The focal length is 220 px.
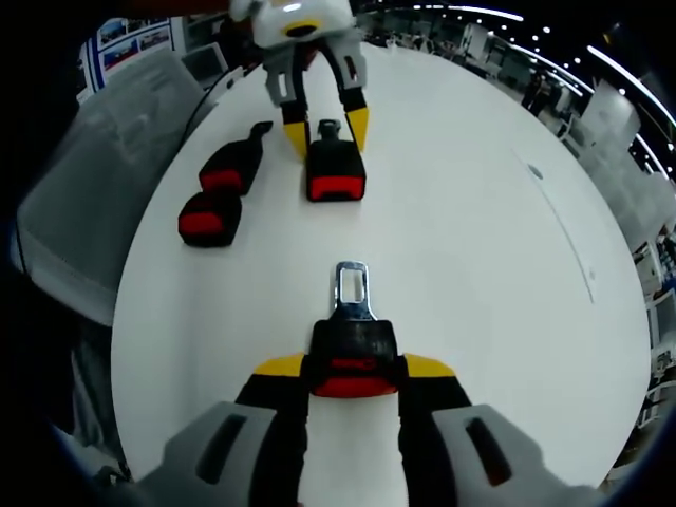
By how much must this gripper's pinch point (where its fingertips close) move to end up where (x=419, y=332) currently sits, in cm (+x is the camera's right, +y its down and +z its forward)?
(4.8, -0.9, 1.9)

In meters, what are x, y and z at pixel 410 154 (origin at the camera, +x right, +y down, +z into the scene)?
(0.079, -0.125, 0.243)

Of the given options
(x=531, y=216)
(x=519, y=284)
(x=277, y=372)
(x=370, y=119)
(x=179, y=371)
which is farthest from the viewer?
(x=370, y=119)

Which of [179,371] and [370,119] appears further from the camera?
[370,119]

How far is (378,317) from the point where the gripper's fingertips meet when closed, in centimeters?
3.6

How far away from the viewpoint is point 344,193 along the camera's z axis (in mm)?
184

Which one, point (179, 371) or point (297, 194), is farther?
point (297, 194)

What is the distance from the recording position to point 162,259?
15.4cm

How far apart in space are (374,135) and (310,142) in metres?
0.103

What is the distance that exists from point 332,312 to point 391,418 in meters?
0.084

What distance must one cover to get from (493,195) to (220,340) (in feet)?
1.037

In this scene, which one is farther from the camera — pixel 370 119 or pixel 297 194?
pixel 370 119

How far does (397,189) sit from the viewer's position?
209 millimetres

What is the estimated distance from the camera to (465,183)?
228 millimetres

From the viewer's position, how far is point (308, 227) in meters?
0.180

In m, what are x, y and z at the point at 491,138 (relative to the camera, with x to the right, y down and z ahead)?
(0.279, -0.226, 0.313)

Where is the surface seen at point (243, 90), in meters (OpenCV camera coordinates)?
(-0.225, -0.371, 0.352)

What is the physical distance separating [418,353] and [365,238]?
97mm

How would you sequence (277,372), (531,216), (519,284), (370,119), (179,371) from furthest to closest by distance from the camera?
1. (370,119)
2. (531,216)
3. (519,284)
4. (179,371)
5. (277,372)

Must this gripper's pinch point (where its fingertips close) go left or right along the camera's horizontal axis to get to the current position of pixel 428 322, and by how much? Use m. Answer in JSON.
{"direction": "right", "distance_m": 0.056}

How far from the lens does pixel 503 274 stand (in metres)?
0.172

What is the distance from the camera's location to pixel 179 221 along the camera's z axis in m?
0.140

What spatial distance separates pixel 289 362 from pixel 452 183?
0.240m

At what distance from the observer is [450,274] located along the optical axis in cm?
16.8

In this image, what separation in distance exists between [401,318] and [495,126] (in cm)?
50.9

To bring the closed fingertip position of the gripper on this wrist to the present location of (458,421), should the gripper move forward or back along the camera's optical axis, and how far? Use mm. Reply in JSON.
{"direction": "back", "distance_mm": 75}

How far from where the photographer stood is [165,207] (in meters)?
0.183
